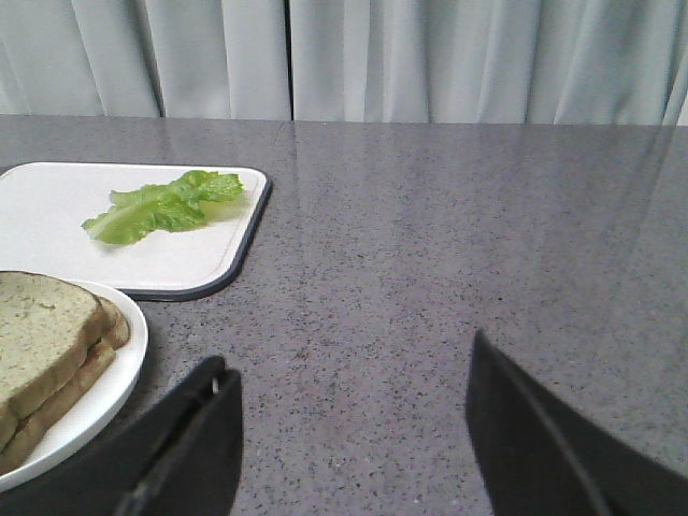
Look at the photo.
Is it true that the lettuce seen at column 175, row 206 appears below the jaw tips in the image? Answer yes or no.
no
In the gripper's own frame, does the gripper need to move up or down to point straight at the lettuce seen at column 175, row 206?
down
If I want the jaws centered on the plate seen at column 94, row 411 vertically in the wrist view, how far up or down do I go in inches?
down by 5.4 in
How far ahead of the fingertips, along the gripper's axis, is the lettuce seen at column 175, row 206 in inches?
~15.5 in
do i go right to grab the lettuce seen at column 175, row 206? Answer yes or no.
no
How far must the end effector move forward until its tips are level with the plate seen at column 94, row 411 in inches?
~6.7 in
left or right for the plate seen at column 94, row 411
left
